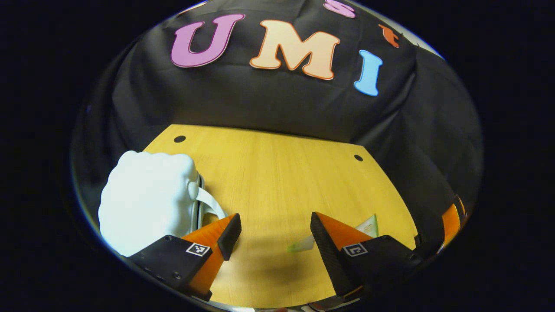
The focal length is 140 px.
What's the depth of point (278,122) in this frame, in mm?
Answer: 606 mm.
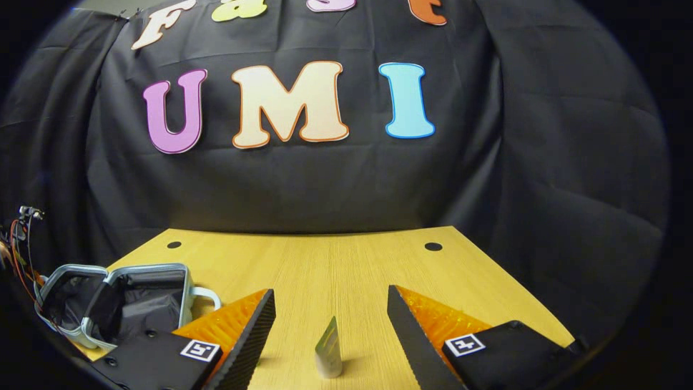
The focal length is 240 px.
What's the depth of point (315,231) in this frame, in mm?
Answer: 761 mm.
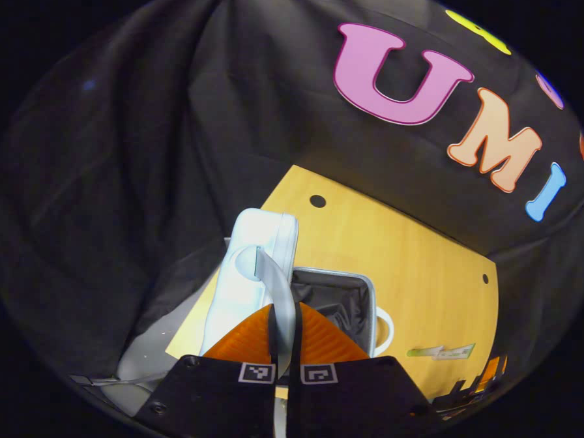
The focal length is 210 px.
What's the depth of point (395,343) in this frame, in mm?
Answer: 266 mm.
